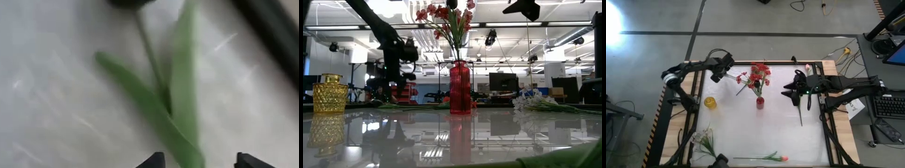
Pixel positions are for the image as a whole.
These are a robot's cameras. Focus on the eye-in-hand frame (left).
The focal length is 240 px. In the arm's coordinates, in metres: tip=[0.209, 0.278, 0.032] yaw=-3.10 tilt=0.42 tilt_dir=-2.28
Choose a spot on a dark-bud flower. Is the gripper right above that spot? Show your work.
Dark-bud flower: at (163, 103)
Spot straight below the gripper: (180, 149)
Error right in the image ~ -0.010 m
Error up in the image ~ 0.027 m
Image right, in the arm's axes = (cos(yaw), sin(yaw)) = (cos(-3.10), sin(-3.10)) = (-0.999, -0.042)
Image up, in the arm's axes = (-sin(yaw), cos(yaw)) = (0.042, -0.999)
Move = error right * image right + error up * image up = -0.010 * (-0.999, -0.042) + 0.027 * (0.042, -0.999) = (0.011, -0.027) m
Target = tip + move = (0.209, 0.278) + (0.011, -0.027) = (0.220, 0.251) m
Distance to move = sqrt(0.011**2 + (-0.027)**2) = 0.029 m
Lined up (within 0.02 m)? 0.029 >= 0.02, so no
